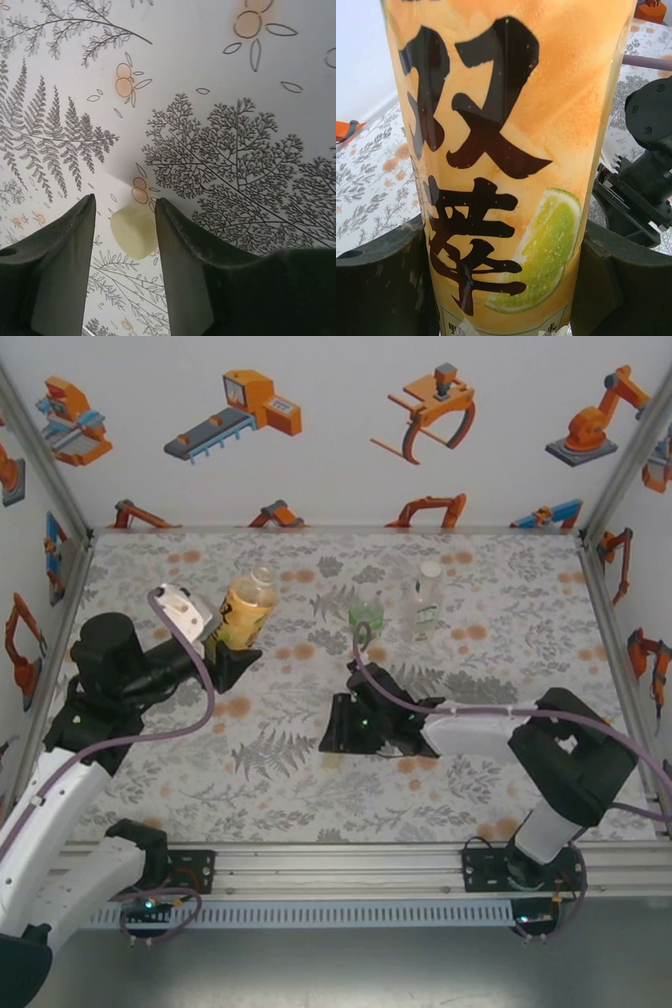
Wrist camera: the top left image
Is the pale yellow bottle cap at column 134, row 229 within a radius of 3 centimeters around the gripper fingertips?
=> Yes.
